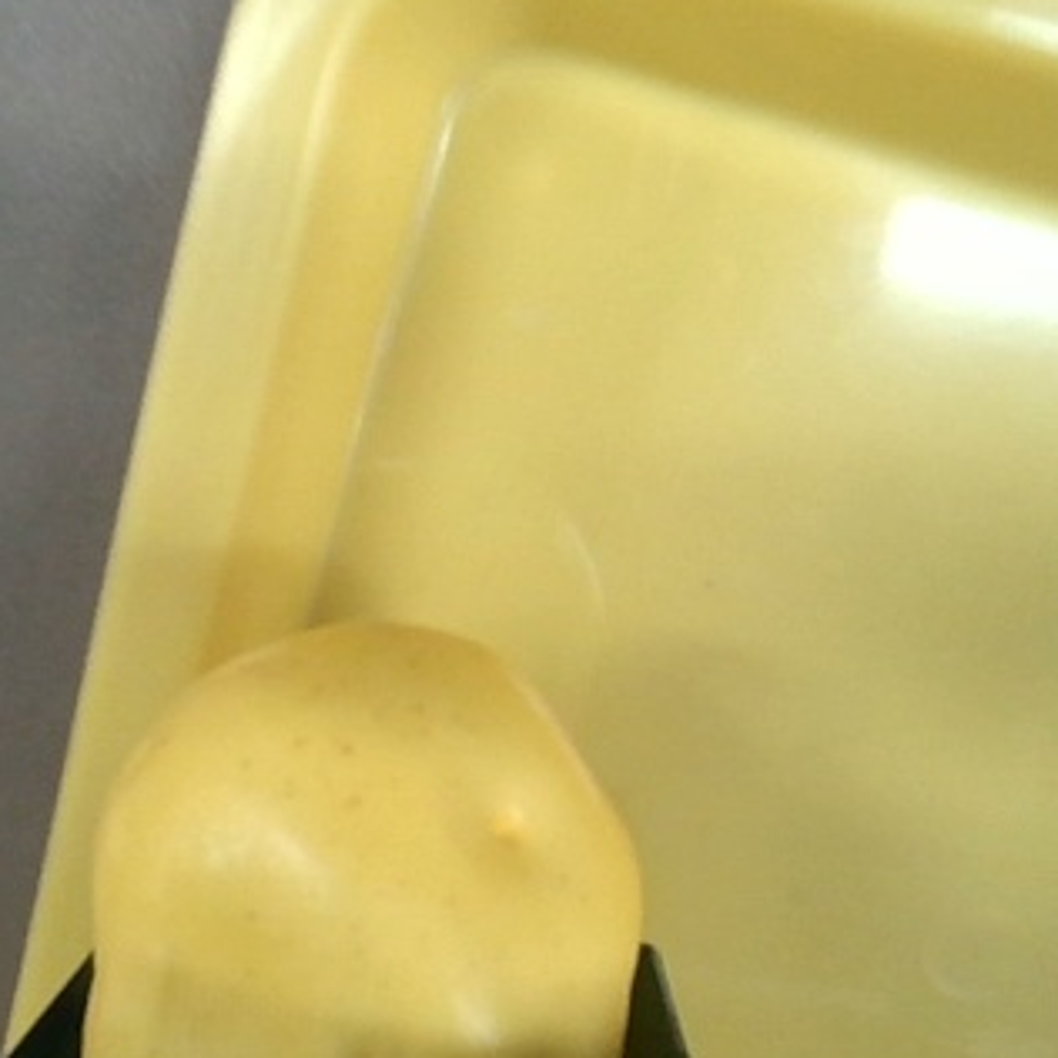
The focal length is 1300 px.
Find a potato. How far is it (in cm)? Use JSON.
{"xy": [369, 888], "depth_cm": 12.5}
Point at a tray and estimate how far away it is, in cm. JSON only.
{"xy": [915, 329], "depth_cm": 18.2}
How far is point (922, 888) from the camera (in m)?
0.200
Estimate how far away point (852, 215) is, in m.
0.179
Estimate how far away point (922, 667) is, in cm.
19.3
